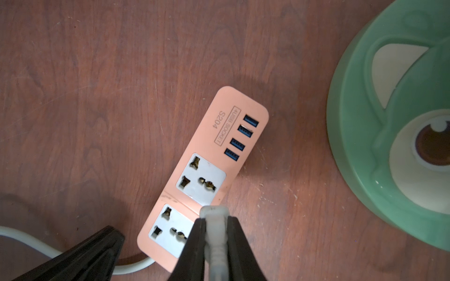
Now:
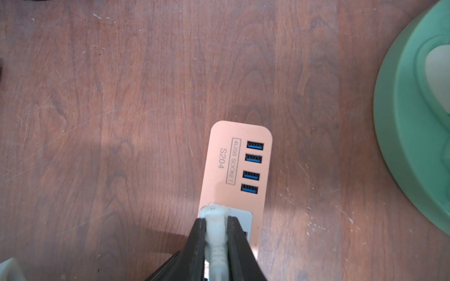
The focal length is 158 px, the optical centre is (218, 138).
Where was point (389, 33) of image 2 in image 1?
[353, 27]
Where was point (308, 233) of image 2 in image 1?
[258, 205]
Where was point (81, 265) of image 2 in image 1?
[62, 224]
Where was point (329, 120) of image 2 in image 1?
[287, 108]
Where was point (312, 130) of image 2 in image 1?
[271, 116]
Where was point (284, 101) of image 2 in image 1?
[249, 87]
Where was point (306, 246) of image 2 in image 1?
[256, 216]
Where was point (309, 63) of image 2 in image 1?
[275, 51]
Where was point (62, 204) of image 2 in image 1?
[43, 171]
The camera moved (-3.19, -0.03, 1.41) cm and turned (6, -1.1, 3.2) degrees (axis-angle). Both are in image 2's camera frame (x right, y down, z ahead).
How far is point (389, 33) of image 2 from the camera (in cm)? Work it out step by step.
Match in image 1: (353, 27)
Lens distortion: small, but non-square pixels can throw off triangulation
Depth: about 15.1 cm
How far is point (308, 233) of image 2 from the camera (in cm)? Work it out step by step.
Match in image 1: (258, 205)
Lens distortion: small, but non-square pixels can throw off triangulation
Depth: about 14.2 cm
